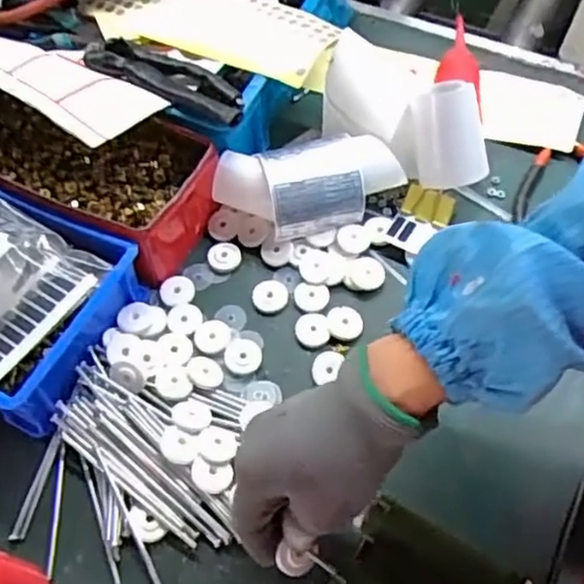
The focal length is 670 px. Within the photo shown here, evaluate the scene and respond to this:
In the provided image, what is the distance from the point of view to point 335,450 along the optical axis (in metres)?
0.332

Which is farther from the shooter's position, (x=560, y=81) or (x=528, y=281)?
(x=560, y=81)

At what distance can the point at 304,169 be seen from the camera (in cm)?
53.8

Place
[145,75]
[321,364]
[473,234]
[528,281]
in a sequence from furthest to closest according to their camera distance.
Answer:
[145,75] > [321,364] > [473,234] > [528,281]

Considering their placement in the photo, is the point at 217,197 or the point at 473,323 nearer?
the point at 473,323

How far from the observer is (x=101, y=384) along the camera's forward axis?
1.575ft

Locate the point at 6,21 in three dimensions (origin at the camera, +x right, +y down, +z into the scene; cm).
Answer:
(-27.4, -26.0, 63.3)

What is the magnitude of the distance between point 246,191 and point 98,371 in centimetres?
18.4

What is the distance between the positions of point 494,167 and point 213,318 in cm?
27.9

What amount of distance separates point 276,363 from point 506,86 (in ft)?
1.189

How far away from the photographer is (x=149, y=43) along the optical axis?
0.618m

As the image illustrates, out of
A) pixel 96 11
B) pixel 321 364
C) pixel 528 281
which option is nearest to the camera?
pixel 528 281

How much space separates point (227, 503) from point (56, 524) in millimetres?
115

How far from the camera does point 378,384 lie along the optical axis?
1.111 feet

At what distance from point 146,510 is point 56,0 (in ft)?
1.607

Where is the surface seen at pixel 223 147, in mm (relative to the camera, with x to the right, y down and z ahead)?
(-56, -119, 550)

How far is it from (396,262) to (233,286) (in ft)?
0.438

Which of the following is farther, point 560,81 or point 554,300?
point 560,81

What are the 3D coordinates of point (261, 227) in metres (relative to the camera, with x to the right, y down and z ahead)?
(-0.025, -0.054, 0.562)

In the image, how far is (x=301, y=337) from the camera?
0.516 meters

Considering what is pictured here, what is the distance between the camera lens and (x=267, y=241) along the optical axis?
55.8 centimetres

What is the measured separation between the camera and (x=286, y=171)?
53.5cm

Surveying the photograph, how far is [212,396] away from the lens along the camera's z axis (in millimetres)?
487
